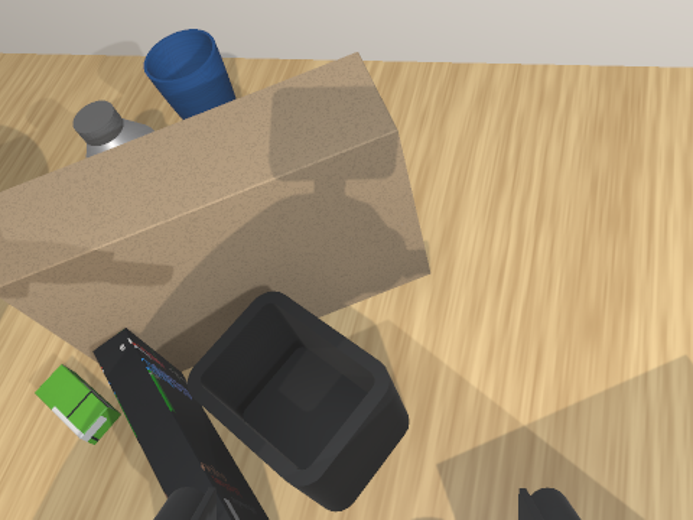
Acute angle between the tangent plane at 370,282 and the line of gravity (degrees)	0
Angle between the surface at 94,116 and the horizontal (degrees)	0
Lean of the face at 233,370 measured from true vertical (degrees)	0
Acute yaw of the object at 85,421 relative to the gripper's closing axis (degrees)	37
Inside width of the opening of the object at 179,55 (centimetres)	5
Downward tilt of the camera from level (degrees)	56
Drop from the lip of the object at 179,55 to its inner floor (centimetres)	9
